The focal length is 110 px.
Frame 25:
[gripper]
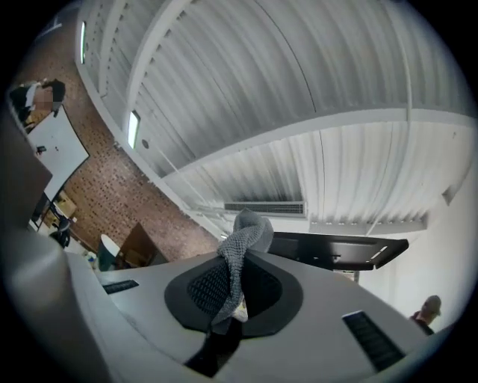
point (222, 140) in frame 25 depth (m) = 1.6
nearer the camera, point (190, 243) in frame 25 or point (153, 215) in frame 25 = point (153, 215) in frame 25
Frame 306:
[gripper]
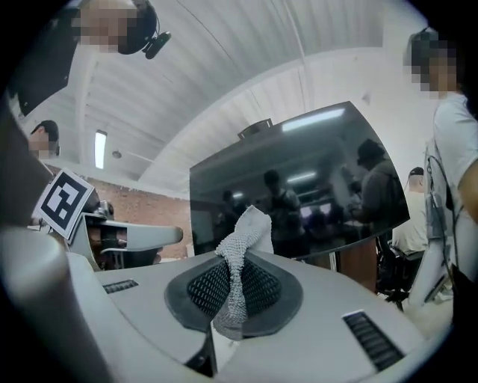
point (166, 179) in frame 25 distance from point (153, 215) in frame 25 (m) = 1.1
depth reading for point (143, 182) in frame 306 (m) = 3.0
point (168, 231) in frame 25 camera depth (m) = 3.2
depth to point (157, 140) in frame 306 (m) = 2.0
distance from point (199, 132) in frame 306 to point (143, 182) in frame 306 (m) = 2.7
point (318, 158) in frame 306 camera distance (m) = 0.5
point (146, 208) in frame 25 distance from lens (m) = 2.7
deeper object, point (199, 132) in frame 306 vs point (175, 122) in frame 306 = point (199, 132) in frame 306
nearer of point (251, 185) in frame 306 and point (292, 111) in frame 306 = point (251, 185) in frame 306
